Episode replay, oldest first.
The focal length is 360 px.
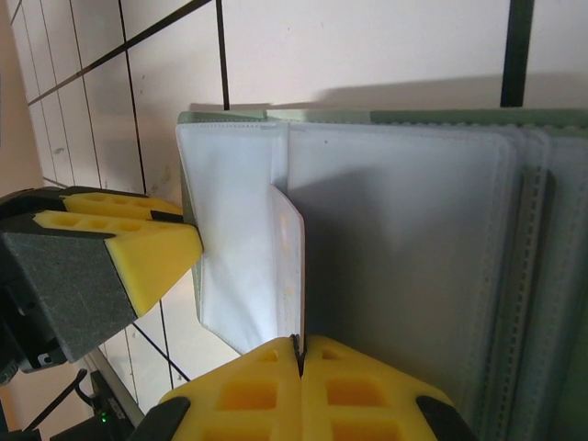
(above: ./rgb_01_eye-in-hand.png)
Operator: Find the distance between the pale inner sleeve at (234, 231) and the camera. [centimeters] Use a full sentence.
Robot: The z-distance from the camera to the pale inner sleeve at (234, 231) is 14.2 centimeters.
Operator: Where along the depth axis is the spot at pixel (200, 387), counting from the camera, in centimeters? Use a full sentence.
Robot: The distance between the lens and the spot at pixel (200, 387) is 6.6 centimeters.
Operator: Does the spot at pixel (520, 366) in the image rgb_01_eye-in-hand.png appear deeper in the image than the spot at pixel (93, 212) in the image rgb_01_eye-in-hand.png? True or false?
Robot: false
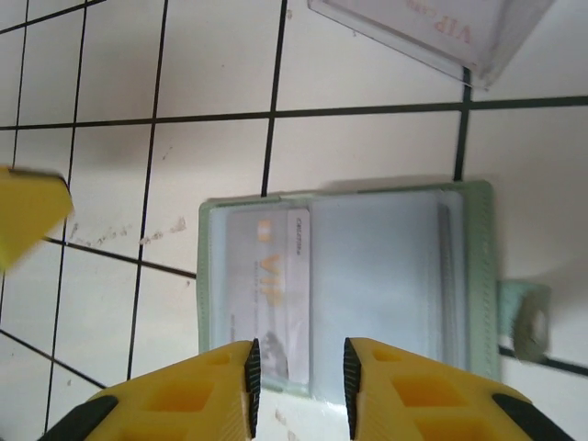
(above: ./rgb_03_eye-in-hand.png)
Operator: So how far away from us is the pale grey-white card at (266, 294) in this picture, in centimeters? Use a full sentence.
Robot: The range from the camera to the pale grey-white card at (266, 294) is 19.5 centimeters.
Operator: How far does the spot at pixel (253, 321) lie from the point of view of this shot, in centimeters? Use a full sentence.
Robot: In camera coordinates, the spot at pixel (253, 321) has a depth of 19.8 centimeters.
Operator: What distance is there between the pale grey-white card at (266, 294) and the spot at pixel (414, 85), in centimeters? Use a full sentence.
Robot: Taking depth into account, the pale grey-white card at (266, 294) and the spot at pixel (414, 85) are 12.6 centimeters apart.
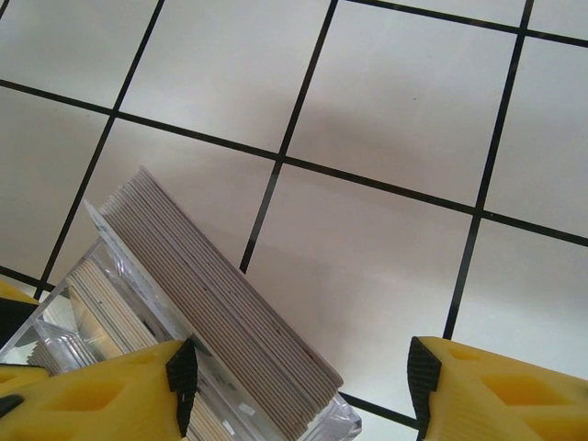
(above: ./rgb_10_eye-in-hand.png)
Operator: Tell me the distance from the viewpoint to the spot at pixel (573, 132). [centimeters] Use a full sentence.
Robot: The spot at pixel (573, 132) sits 17.3 centimeters from the camera.
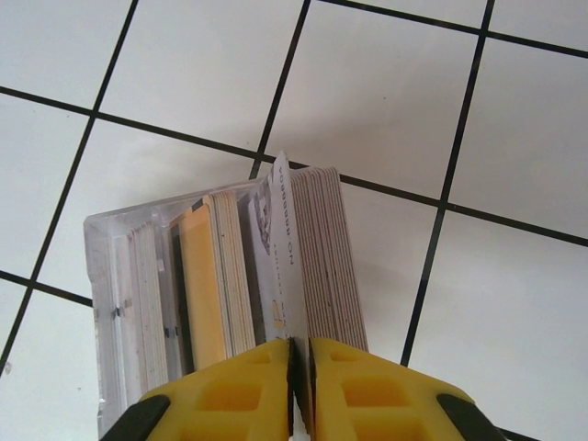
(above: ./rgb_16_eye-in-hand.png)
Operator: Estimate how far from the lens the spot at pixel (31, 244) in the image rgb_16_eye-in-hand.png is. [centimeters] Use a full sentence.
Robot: The range from the camera to the spot at pixel (31, 244) in the image rgb_16_eye-in-hand.png is 19.8 centimeters.
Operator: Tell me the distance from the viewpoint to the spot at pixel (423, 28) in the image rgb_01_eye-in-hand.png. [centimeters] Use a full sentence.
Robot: The spot at pixel (423, 28) in the image rgb_01_eye-in-hand.png is at a depth of 7.7 centimeters.
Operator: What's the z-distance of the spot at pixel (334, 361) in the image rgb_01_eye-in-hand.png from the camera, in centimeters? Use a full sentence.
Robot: The spot at pixel (334, 361) in the image rgb_01_eye-in-hand.png sits 7.6 centimeters from the camera.
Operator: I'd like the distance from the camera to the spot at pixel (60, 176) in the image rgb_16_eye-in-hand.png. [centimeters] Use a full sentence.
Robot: Looking through the camera, the spot at pixel (60, 176) in the image rgb_16_eye-in-hand.png is about 20.2 centimeters away.
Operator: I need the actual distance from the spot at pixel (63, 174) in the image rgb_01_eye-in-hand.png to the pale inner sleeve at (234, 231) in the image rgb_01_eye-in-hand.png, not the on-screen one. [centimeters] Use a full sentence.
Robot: The 3D distance between the spot at pixel (63, 174) in the image rgb_01_eye-in-hand.png and the pale inner sleeve at (234, 231) in the image rgb_01_eye-in-hand.png comes to 35.5 centimeters.
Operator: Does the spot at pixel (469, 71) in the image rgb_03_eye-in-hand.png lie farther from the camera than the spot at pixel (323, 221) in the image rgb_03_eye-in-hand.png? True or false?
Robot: false
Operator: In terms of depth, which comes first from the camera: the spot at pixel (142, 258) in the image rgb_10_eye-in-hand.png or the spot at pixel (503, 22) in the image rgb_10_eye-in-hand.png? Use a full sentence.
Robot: From the camera's viewpoint, the closer of the spot at pixel (142, 258) in the image rgb_10_eye-in-hand.png and the spot at pixel (503, 22) in the image rgb_10_eye-in-hand.png is the spot at pixel (142, 258) in the image rgb_10_eye-in-hand.png.
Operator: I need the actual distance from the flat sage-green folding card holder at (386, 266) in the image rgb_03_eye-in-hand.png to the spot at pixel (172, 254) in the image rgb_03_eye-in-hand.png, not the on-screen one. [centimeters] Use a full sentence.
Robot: The 3D distance between the flat sage-green folding card holder at (386, 266) in the image rgb_03_eye-in-hand.png and the spot at pixel (172, 254) in the image rgb_03_eye-in-hand.png comes to 14.3 centimeters.
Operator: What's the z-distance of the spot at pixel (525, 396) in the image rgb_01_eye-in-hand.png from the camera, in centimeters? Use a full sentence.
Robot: Along the camera's viewing axis, the spot at pixel (525, 396) in the image rgb_01_eye-in-hand.png is 7.1 centimeters out.
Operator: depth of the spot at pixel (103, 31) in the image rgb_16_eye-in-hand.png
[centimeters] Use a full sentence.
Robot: Seen from the camera, the spot at pixel (103, 31) in the image rgb_16_eye-in-hand.png lies at a depth of 21.2 centimeters.
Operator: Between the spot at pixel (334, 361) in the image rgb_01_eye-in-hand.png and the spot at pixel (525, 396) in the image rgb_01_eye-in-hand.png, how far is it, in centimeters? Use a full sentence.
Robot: From the spot at pixel (525, 396) in the image rgb_01_eye-in-hand.png to the spot at pixel (334, 361) in the image rgb_01_eye-in-hand.png it is 3.8 centimeters.
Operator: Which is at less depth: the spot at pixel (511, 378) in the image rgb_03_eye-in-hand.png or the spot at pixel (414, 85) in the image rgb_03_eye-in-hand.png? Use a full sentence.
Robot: Of the spot at pixel (511, 378) in the image rgb_03_eye-in-hand.png and the spot at pixel (414, 85) in the image rgb_03_eye-in-hand.png, the camera is closer to the spot at pixel (511, 378) in the image rgb_03_eye-in-hand.png.
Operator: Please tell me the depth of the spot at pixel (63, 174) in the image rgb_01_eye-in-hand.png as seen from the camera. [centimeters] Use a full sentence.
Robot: The estimated depth of the spot at pixel (63, 174) in the image rgb_01_eye-in-hand.png from the camera is 40.3 centimeters.
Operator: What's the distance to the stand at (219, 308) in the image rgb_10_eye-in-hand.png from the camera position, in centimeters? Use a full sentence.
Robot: The distance from the camera to the stand at (219, 308) in the image rgb_10_eye-in-hand.png is 9.4 centimeters.
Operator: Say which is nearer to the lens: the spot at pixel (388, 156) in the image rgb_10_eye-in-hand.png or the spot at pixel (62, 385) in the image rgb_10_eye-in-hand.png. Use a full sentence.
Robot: Depth-wise, of the spot at pixel (388, 156) in the image rgb_10_eye-in-hand.png and the spot at pixel (62, 385) in the image rgb_10_eye-in-hand.png, the nearer is the spot at pixel (62, 385) in the image rgb_10_eye-in-hand.png.
